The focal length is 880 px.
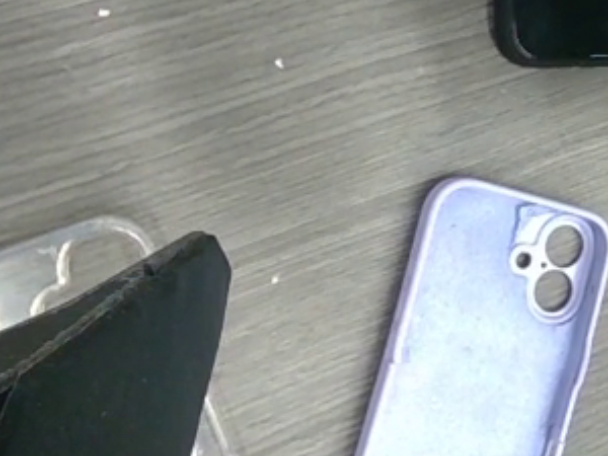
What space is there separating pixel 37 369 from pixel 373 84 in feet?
0.737

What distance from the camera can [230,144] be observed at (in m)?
0.302

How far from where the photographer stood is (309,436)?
1.054 feet

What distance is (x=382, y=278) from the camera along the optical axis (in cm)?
31.8

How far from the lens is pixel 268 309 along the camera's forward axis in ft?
1.024

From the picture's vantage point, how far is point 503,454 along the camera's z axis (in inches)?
13.13

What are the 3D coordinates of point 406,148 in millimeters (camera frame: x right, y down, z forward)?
(37, -28, 312)

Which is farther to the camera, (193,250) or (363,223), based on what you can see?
(363,223)

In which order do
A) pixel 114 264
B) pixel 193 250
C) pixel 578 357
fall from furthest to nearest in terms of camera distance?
pixel 578 357, pixel 114 264, pixel 193 250

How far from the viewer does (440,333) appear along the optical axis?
1.054 ft

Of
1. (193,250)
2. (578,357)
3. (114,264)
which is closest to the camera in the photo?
(193,250)

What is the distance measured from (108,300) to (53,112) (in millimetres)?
186

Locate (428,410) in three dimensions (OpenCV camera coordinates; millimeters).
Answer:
(46, 66, 325)

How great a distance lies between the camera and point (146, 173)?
0.299 metres

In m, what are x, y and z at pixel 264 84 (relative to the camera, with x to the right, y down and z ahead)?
(-0.012, -0.048, 0.301)

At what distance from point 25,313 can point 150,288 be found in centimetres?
18.5

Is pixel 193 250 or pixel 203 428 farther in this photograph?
pixel 203 428

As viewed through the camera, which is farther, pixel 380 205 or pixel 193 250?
pixel 380 205

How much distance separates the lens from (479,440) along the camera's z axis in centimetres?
33.0

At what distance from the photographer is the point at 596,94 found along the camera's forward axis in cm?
32.1

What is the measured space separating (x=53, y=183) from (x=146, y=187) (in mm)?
27

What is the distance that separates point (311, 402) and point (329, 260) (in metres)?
0.050

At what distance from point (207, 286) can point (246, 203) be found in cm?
16.1
